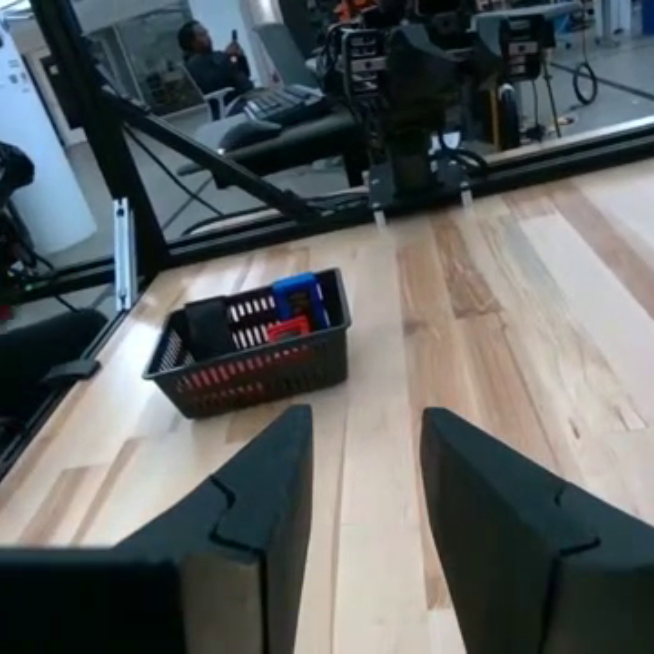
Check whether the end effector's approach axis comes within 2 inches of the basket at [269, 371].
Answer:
no
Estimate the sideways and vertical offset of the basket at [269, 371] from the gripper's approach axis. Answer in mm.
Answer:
It's 42 millimeters left and 123 millimeters down.
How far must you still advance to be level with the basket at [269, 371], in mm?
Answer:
It's 297 millimeters.
